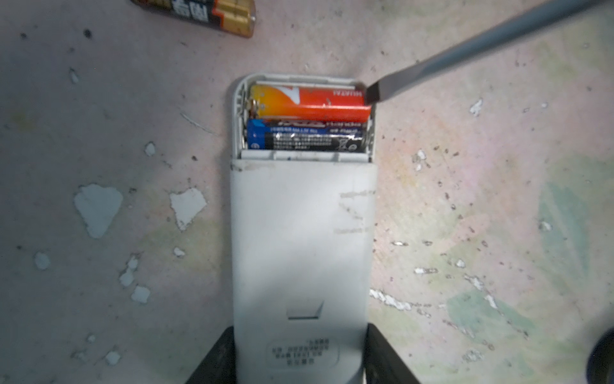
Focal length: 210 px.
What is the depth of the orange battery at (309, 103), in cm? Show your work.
Physical size: about 1.1 cm
Edges: (309, 119), (311, 87)
Apparent size = sqrt((311 - 309)^2 + (119 - 87)^2) = 32 px
Distance from the camera = focal length * physical size / apparent size = 210 * 1.1 / 32 = 7.2 cm
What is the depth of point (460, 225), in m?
0.098
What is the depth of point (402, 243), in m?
0.097
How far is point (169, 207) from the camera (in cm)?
8.9
